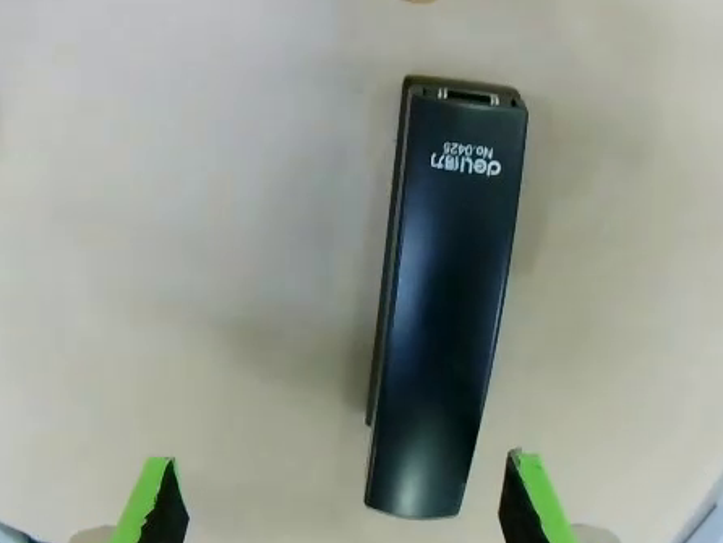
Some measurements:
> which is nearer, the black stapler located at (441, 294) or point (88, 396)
the black stapler located at (441, 294)
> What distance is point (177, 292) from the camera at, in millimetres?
196 millimetres
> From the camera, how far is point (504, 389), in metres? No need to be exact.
0.20 metres
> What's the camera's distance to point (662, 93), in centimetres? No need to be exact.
15 centimetres
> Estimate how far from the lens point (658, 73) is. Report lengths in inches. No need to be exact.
6 inches
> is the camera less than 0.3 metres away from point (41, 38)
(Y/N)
Y
